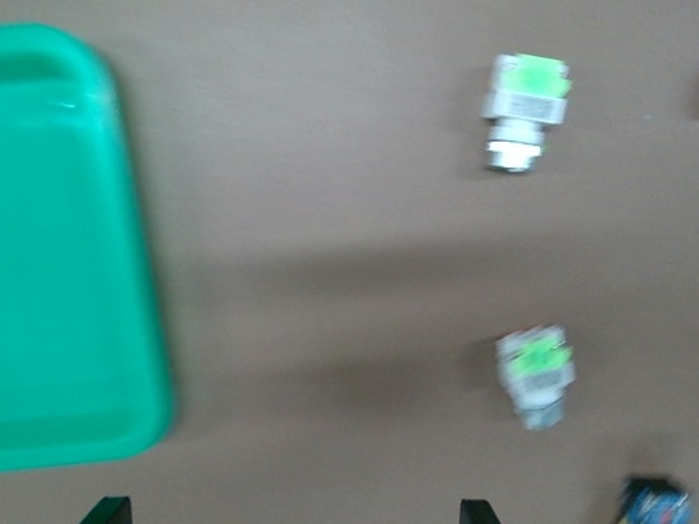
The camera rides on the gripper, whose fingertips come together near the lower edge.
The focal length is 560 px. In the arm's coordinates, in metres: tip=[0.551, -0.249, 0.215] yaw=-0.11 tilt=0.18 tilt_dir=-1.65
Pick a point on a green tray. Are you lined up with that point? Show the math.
Green tray: pixel (17, 358)
Where the gripper would land: (314, 308)
Error right in the picture ≈ -0.204 m
Error up in the picture ≈ -0.030 m
Picture right, in the arm's axes = (cos(yaw), sin(yaw)) = (cos(-0.11), sin(-0.11)) = (0.994, -0.110)
Picture up, in the arm's axes = (-sin(yaw), cos(yaw)) = (0.110, 0.994)
Move = error right × picture right + error up × picture up = -0.204 × (0.994, -0.110) + (-0.030) × (0.110, 0.994) = (-0.206, -0.007) m
Target = tip + move = (0.551, -0.249) + (-0.206, -0.007) = (0.345, -0.256) m
Length of the move = √((-0.206)² + (-0.007)²) = 0.206 m
Lined up (within 0.02 m)? 0.206 ≥ 0.02, so no
